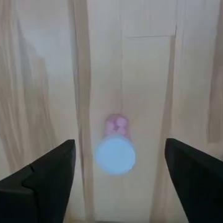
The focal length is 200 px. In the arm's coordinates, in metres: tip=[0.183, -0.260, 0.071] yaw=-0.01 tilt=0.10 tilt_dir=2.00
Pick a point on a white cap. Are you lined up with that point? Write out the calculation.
White cap: at (114, 152)
Spot straight below the gripper: (119, 136)
Gap right in the picture ≈ -0.003 m
Gap up in the picture ≈ -0.011 m
Picture right, in the arm's axes = (cos(yaw), sin(yaw)) = (cos(-0.01), sin(-0.01)) = (1.000, -0.010)
Picture up, in the arm's axes = (-sin(yaw), cos(yaw)) = (0.010, 1.000)
Move = gap right * picture right + gap up * picture up = -0.003 * (1.000, -0.010) + (-0.011) * (0.010, 1.000) = (-0.003, -0.011) m
Goal = tip + move = (0.183, -0.260) + (-0.003, -0.011) = (0.180, -0.271) m
Length of the move = sqrt((-0.003)^2 + (-0.011)^2) = 0.011 m
Lined up (within 0.02 m)? 0.011 < 0.02, so yes
